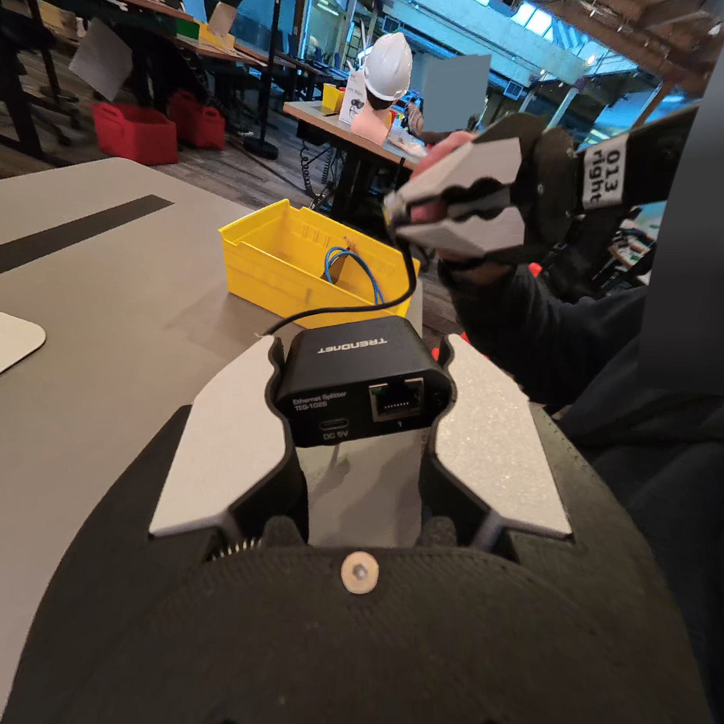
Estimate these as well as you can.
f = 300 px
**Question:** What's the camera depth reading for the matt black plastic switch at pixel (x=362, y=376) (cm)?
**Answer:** 9.3 centimeters

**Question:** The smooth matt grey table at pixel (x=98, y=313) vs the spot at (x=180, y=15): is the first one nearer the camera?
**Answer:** yes

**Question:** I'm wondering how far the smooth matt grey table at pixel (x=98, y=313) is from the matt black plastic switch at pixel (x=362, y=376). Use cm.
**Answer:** 44.6 centimeters

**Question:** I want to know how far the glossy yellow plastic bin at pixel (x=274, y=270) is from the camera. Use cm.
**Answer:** 43.3 centimeters

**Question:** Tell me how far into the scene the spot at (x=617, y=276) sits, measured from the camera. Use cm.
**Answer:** 213.1 centimeters

